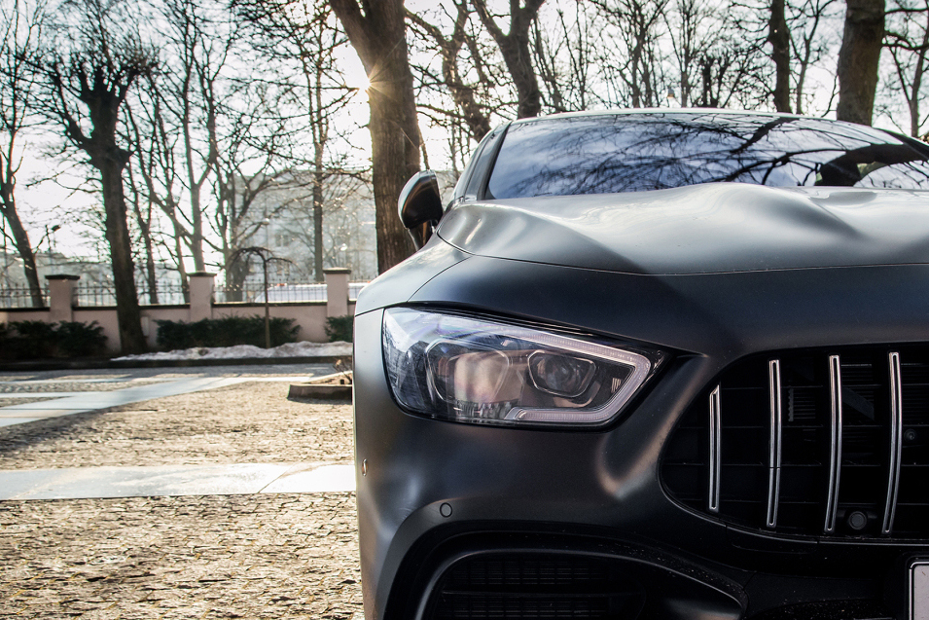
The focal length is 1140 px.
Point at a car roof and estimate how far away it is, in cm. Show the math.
Location: (670, 111)
Opposite edges: (510, 123), (879, 129)
Span in the image = √((879 − 510)² + (129 − 123)²) = 369 px
True span ≈ 119.9 cm
Distance from the camera = focal length × true span / span in the image = 1140 × 119.9 / 369 = 370.4 cm
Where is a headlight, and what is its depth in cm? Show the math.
Location: (505, 373)
Opposite edges: (383, 355), (639, 387)
Span in the image = √((639 − 383)² + (387 − 355)²) = 258 px
True span ≈ 43.6 cm
Distance from the camera = focal length × true span / span in the image = 1140 × 43.6 / 258 = 192.7 cm
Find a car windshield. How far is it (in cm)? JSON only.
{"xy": [704, 153], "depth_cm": 318.6}
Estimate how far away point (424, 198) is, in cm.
314.7
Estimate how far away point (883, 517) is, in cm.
189.8
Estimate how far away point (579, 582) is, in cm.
191.6
